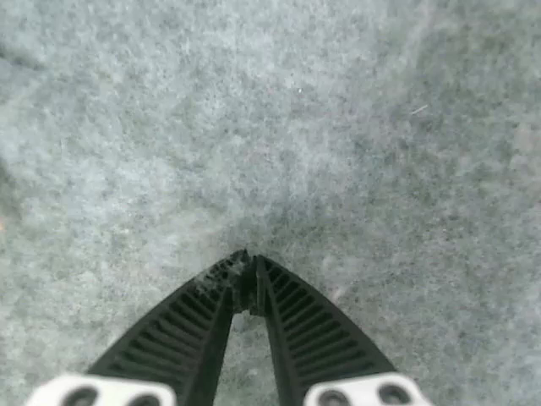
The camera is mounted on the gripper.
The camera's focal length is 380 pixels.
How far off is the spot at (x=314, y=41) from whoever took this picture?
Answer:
It's about 12 centimeters away.
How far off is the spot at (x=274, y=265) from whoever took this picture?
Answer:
It's about 11 centimeters away.
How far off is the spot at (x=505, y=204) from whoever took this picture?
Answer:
It's about 12 centimeters away.
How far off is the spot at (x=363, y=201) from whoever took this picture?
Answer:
It's about 12 centimeters away.
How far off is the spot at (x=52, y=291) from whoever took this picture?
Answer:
It's about 12 centimeters away.
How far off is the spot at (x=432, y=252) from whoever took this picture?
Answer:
It's about 12 centimeters away.
